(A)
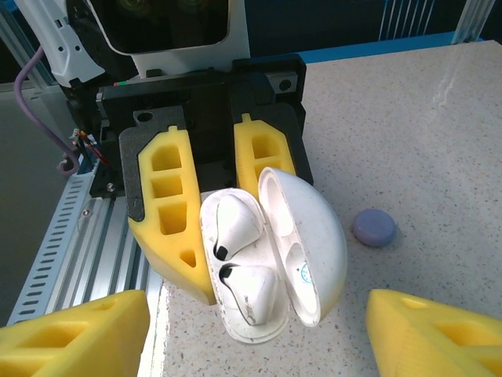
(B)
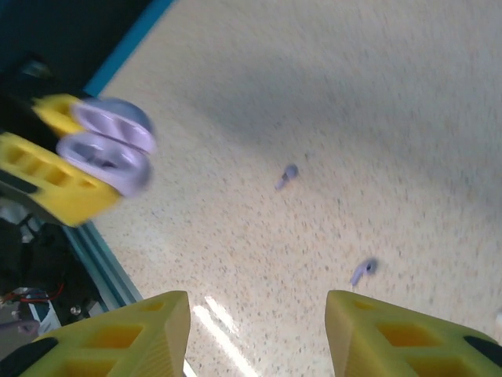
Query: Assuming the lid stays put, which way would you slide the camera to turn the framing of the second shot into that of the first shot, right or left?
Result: left
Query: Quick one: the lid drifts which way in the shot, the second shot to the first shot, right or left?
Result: right
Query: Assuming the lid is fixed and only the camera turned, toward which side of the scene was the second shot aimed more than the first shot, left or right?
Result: right
